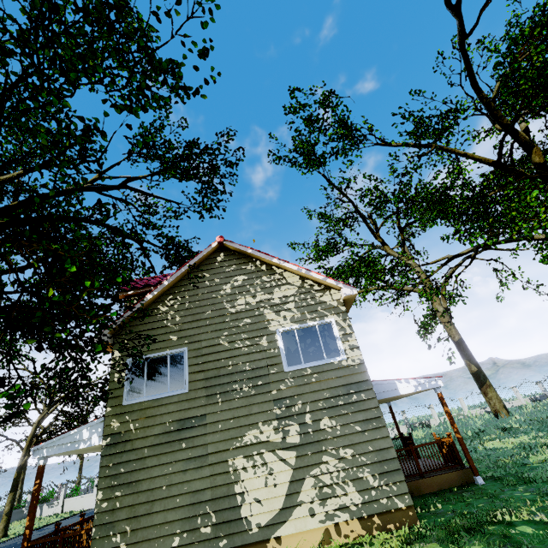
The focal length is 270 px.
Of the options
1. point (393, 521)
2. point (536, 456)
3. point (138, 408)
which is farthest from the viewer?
point (536, 456)

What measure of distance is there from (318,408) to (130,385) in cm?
588

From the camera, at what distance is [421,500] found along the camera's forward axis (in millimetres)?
8273

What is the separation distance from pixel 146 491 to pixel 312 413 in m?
4.83

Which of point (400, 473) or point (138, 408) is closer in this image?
point (400, 473)

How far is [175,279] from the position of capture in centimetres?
1023

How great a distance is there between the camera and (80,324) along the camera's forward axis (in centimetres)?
455

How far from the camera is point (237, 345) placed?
29.7 ft

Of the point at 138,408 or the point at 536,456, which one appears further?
the point at 536,456

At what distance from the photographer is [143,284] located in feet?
36.0

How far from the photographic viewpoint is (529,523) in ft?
18.3

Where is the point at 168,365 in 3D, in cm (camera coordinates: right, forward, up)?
(-343, 888, -295)

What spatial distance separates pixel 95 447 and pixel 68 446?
0.76 meters

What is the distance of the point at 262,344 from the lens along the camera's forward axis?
29.6 feet

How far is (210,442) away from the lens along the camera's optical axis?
25.3ft

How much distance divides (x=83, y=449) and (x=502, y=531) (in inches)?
425

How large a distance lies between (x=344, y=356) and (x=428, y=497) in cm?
490

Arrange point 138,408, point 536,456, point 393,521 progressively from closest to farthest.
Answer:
1. point 393,521
2. point 138,408
3. point 536,456

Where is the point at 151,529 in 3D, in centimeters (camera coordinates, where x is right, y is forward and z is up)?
(-305, 684, -638)

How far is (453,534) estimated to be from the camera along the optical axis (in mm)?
5664

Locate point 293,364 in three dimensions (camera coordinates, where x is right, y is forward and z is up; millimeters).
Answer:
(612, 8711, -2872)

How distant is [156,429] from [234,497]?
283 cm
